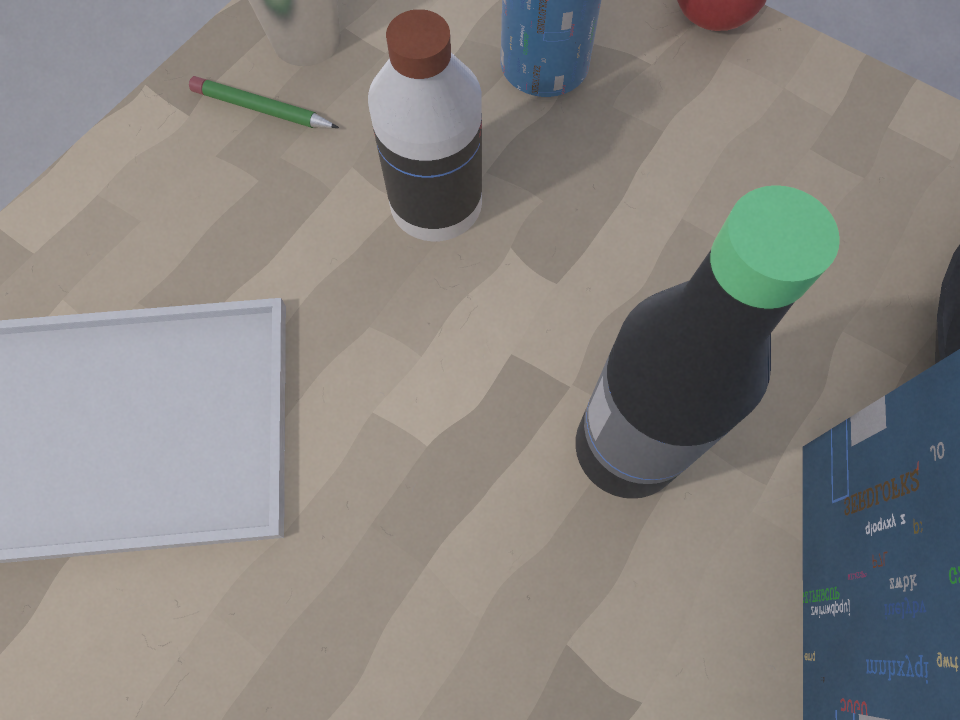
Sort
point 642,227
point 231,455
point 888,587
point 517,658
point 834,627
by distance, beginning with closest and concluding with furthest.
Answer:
point 888,587, point 834,627, point 517,658, point 231,455, point 642,227

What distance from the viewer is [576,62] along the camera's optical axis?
475 millimetres

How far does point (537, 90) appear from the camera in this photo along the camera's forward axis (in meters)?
0.49

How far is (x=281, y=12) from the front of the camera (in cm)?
46.5

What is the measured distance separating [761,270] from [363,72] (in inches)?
15.51

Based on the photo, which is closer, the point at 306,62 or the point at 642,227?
the point at 642,227

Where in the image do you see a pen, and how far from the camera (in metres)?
(258, 103), 0.492 metres

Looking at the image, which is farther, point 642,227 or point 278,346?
point 642,227

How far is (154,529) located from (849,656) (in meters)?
0.35

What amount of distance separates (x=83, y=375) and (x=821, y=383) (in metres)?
0.43

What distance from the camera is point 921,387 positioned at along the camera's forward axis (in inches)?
11.84

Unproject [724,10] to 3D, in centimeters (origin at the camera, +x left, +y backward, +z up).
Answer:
(-16.1, -48.8, 23.1)

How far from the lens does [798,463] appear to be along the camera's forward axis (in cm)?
41.3

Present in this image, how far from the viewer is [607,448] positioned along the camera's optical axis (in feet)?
1.14

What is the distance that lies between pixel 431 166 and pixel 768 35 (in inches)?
11.57

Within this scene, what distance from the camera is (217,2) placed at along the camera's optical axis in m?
1.77

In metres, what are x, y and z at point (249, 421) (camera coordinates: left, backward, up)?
(0.131, -0.420, -0.035)

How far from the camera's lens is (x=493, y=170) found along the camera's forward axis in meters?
0.48
